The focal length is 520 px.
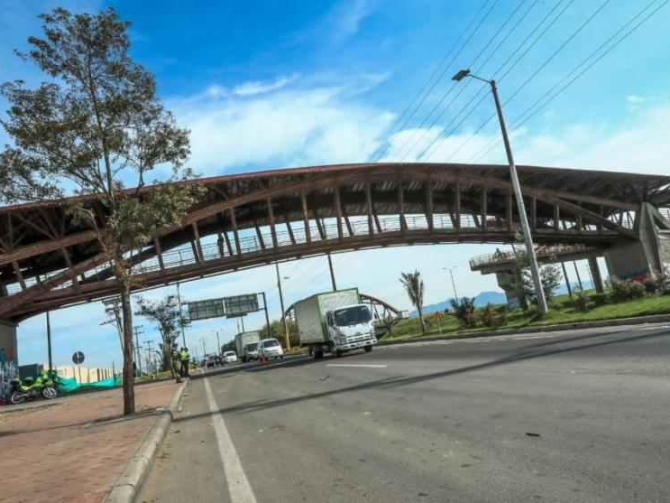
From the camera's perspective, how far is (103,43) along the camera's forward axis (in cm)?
1262

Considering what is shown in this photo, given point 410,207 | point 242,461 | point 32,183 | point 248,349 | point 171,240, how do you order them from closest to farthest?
point 242,461 → point 32,183 → point 171,240 → point 410,207 → point 248,349

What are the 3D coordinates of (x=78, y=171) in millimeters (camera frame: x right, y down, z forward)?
(-6339, -1984, 12650)

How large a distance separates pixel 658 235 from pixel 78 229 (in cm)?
4471

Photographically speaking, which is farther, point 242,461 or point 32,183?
point 32,183

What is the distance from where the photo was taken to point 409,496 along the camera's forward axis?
12.7 ft

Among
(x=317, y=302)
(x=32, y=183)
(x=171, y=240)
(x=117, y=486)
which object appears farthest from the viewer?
(x=171, y=240)

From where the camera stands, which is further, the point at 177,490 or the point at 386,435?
the point at 386,435

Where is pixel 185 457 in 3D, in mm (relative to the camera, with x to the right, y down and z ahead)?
(-1983, 2718, 6824)

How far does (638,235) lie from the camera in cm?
4468

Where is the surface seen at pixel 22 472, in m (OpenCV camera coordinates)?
(-3.86, 2.73, 6.29)

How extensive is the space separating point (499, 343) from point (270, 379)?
7.93 metres

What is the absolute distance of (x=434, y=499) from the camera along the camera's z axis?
3.73 m

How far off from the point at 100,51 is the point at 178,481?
438 inches

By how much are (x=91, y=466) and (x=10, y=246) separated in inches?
1056

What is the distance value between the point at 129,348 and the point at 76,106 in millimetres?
6088

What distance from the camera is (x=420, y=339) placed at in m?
32.3

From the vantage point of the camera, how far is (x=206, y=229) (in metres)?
37.2

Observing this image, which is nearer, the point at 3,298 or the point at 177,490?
the point at 177,490

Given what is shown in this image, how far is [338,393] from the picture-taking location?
1088 cm

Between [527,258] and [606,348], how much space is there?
16175 millimetres

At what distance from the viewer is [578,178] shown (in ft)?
135

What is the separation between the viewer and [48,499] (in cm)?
462
